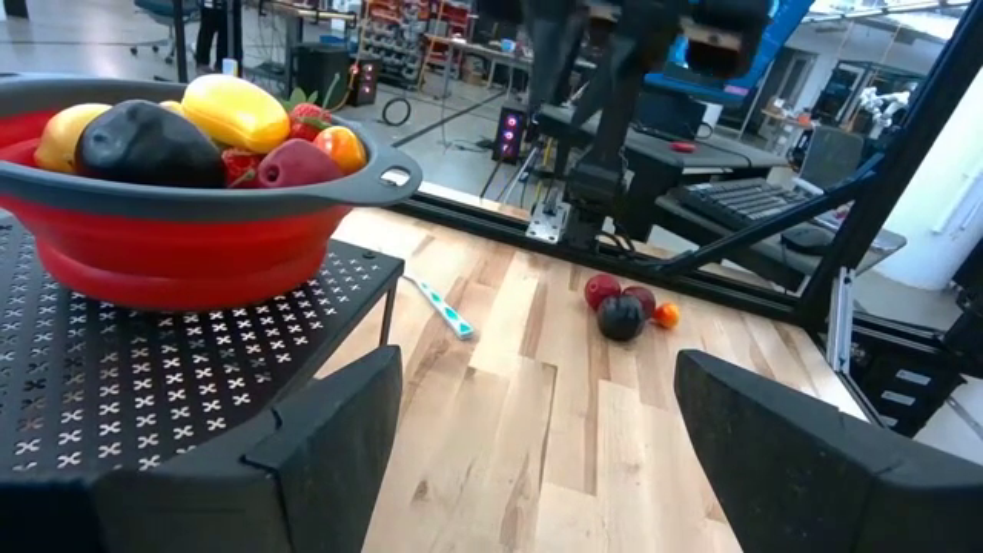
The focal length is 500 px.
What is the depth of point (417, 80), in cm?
362.6
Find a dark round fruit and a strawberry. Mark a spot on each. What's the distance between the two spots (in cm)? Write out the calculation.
Dark round fruit: pixel (622, 317), depth ≈ 47.4 cm
Strawberry: pixel (240, 160), depth ≈ 24.8 cm
Difference across the image ≈ 26.6 cm
Depth difference = 47.4 - 24.8 = 22.6 cm
Straight-line distance = √(difference across the image² + depth difference²) = √(26.6² + 22.6²) = 34.9 cm
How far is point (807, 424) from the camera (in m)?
0.07
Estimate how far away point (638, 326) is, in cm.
47.2
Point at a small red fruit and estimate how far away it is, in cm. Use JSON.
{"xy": [602, 286], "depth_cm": 52.1}
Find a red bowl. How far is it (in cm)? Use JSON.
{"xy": [162, 248], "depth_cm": 19.6}
